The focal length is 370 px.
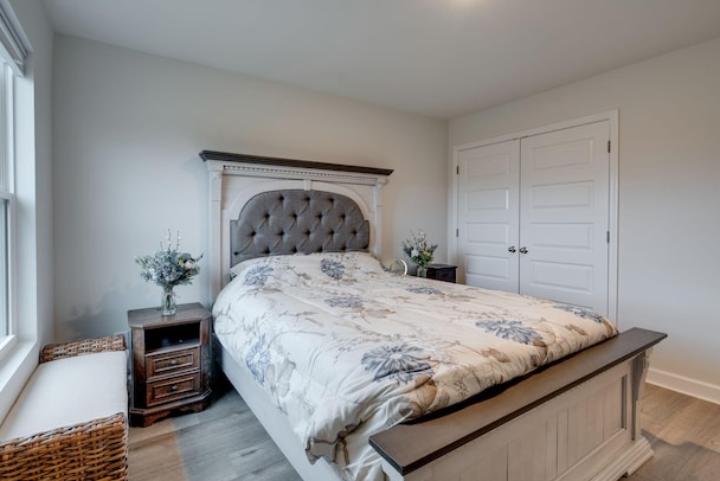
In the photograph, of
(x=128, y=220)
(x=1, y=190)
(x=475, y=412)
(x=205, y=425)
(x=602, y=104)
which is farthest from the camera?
(x=602, y=104)

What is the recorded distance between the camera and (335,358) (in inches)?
50.3

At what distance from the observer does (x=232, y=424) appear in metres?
2.18

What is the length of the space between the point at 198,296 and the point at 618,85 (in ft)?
12.1

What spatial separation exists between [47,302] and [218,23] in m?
1.96

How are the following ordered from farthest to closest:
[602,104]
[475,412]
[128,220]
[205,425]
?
[602,104]
[128,220]
[205,425]
[475,412]

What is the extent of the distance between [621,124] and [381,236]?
7.21 ft

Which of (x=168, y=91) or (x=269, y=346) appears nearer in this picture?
(x=269, y=346)

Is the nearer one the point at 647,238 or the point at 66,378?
the point at 66,378

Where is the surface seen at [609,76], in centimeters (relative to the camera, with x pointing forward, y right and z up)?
(301, 203, 133)

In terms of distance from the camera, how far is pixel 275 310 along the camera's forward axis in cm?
188

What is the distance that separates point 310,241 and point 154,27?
1.81 metres

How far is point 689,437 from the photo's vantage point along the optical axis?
6.82ft

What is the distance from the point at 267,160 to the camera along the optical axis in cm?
292

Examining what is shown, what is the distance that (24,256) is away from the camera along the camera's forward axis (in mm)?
1792

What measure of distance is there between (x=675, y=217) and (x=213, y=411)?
3.49 meters

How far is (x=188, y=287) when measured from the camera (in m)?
2.76

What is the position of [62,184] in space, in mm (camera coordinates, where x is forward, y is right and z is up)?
(2345, -1906, 359)

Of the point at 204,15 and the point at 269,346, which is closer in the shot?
the point at 269,346

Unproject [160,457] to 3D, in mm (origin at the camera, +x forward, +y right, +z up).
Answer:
(1864, -1023, -1114)

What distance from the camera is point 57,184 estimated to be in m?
2.33

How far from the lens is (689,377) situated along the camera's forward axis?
8.67 feet

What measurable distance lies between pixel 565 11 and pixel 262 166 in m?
2.25
